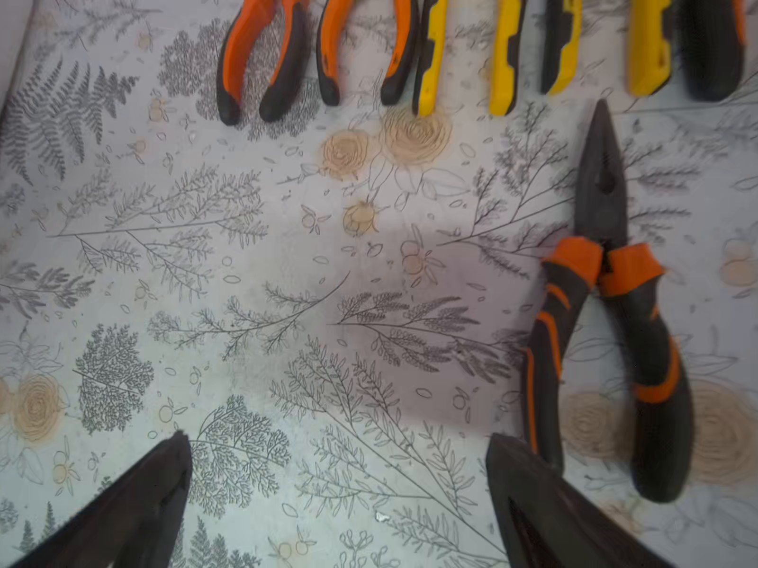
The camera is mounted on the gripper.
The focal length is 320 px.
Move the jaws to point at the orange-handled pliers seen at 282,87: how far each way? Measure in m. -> 0.032 m to the left / 0.098 m up
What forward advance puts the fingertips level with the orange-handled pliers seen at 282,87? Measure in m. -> 0.152 m
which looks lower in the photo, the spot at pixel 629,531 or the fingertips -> the spot at pixel 629,531
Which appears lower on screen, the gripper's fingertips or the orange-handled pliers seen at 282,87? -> the gripper's fingertips
